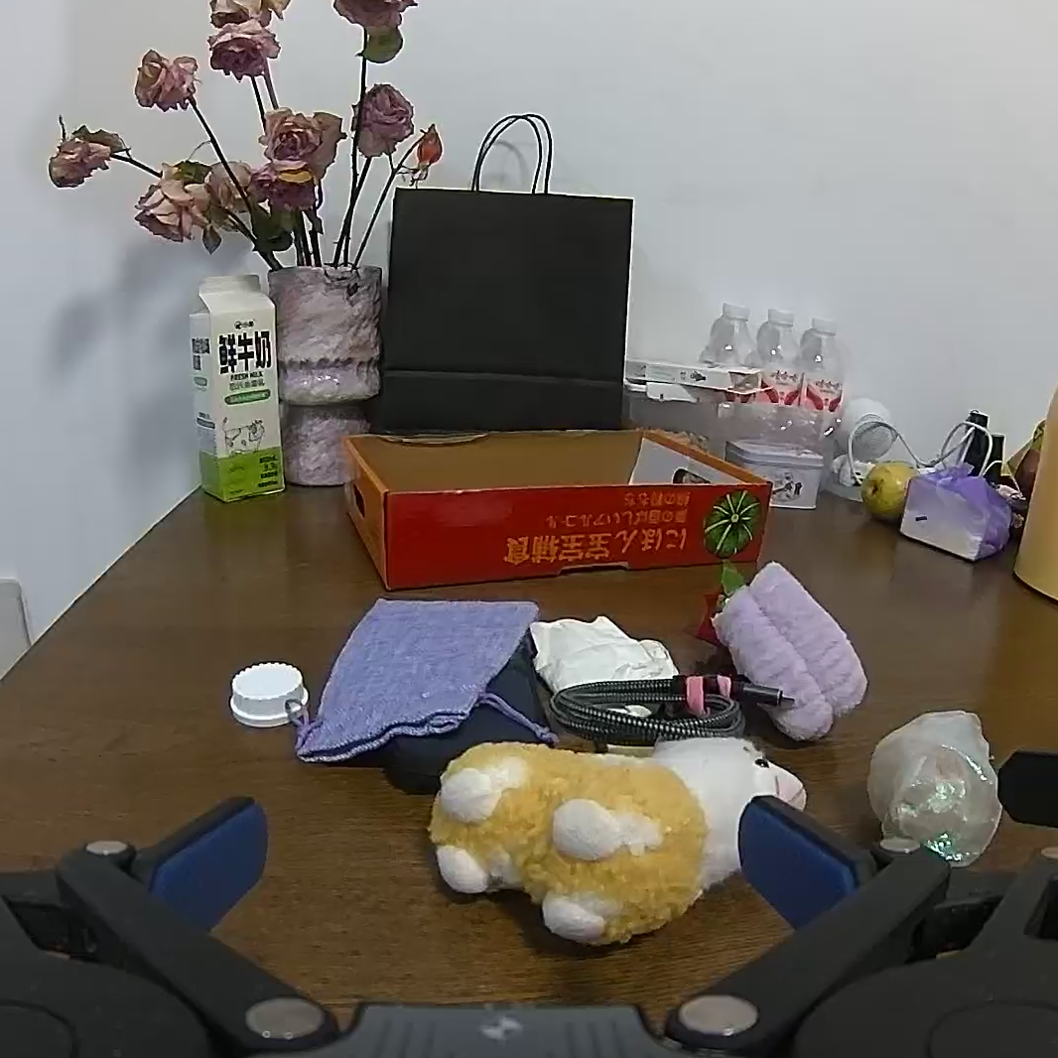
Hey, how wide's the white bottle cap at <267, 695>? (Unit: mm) Around 40 mm
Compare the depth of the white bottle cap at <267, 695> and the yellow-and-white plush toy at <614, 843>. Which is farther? The white bottle cap
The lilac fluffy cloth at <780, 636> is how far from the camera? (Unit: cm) Around 36.4 cm
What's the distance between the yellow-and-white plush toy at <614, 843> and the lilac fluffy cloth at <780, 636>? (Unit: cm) Around 19.7 cm
